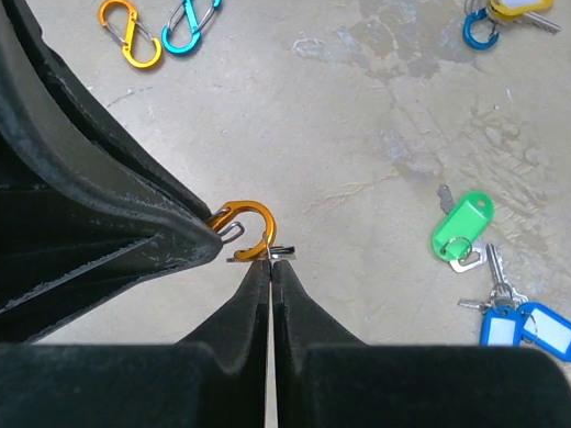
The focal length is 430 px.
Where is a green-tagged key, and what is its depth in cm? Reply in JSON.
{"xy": [470, 216], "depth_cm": 25.8}
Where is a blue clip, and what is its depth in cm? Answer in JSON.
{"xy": [194, 25], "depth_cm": 26.4}
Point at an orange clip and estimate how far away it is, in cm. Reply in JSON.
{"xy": [126, 42], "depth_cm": 26.3}
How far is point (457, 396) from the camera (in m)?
0.032
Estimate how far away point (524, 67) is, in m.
0.271
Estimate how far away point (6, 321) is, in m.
0.105
